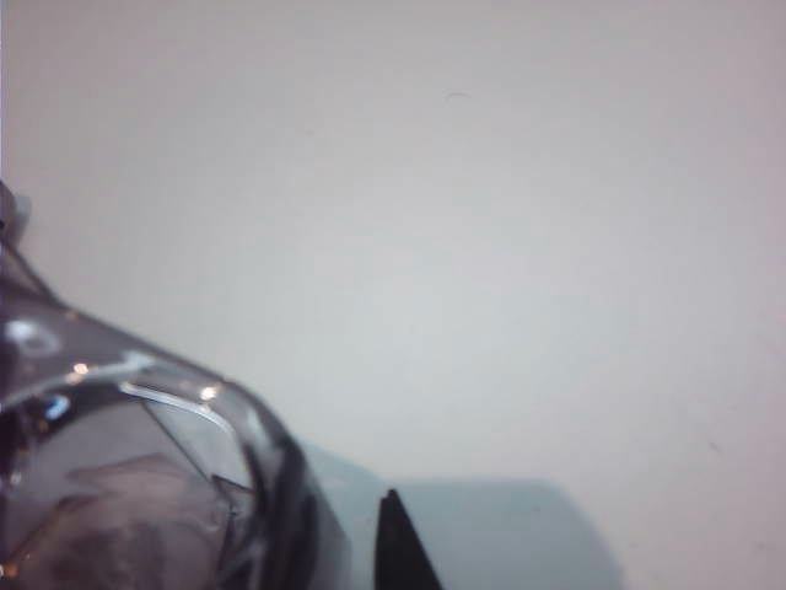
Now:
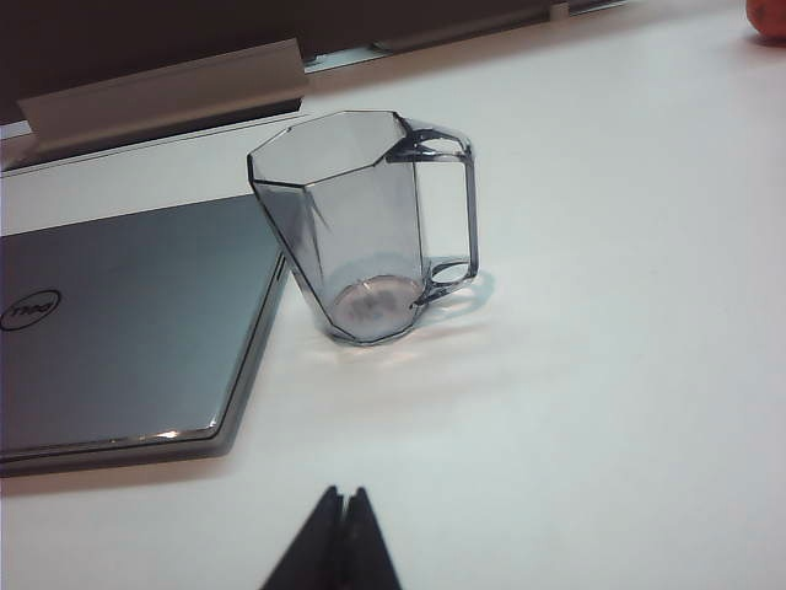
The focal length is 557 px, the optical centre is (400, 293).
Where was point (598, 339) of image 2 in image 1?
out of view
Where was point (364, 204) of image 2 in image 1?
out of view
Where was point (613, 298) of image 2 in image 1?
out of view
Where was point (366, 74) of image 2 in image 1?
out of view
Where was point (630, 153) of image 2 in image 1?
[688, 128]
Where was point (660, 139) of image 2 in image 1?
[743, 98]
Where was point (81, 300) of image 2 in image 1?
out of view
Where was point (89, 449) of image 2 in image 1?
out of view
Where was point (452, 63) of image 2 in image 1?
out of view
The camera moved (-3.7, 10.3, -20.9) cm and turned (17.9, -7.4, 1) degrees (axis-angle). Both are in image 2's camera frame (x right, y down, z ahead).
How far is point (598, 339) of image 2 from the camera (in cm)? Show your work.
Same point in image 1: out of view, so can't triangulate
Depth by eye ≈ 27.1 cm
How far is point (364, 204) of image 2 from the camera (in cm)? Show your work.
Same point in image 1: out of view, so can't triangulate
Depth by eye ≈ 24.8 cm
